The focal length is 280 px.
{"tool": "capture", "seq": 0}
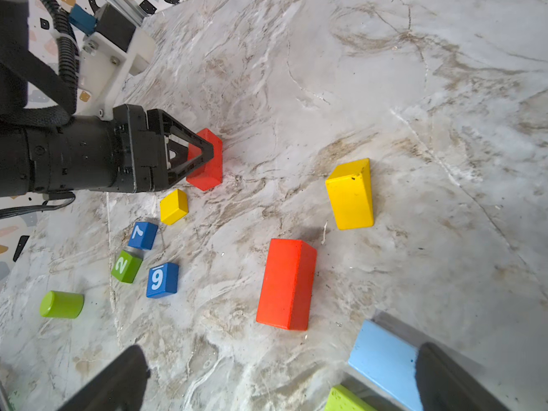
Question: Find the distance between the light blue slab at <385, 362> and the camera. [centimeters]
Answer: It's roughly 17.2 cm from the lens.

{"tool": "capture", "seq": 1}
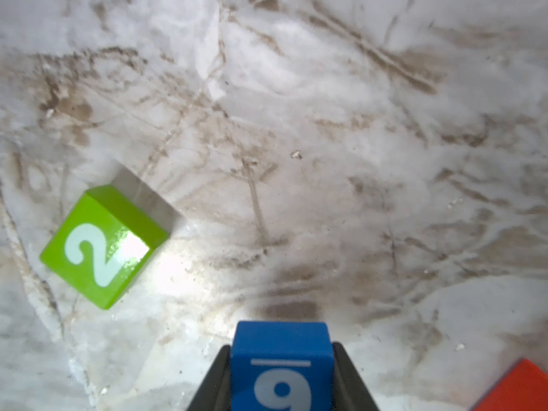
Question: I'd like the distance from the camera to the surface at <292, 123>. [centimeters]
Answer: Around 10.4 cm.

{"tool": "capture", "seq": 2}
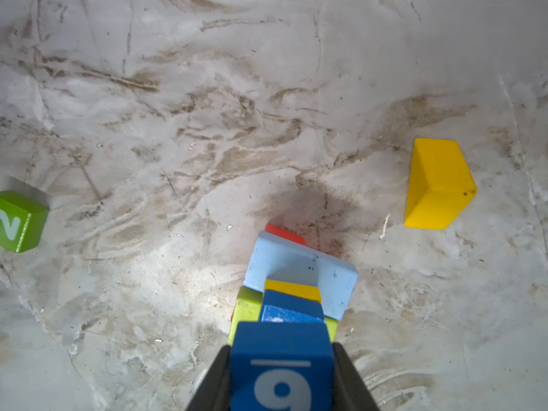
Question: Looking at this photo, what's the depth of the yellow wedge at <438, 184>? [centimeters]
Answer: It's roughly 16.4 cm from the lens.

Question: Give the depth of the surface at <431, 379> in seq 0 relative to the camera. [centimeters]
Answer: Around 8.5 cm.

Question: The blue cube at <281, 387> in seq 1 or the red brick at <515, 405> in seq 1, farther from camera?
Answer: The red brick is farther.

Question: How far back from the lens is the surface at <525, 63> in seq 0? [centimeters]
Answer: 19.9 cm, roughly.

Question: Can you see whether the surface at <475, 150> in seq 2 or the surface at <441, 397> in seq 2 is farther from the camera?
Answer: The surface at <441, 397> in seq 2 is more distant.

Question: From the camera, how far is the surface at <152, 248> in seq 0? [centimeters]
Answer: Estimated at 35.3 cm.

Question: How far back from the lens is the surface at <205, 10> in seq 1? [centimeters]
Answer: About 9.7 cm.

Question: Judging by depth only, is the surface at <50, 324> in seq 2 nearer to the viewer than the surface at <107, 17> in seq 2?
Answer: No

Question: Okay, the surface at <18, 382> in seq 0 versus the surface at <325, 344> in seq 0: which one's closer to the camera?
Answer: The nearer one is the surface at <325, 344> in seq 0.

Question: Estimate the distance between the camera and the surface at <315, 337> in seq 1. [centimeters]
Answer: The camera is 8.7 cm from the surface at <315, 337> in seq 1.

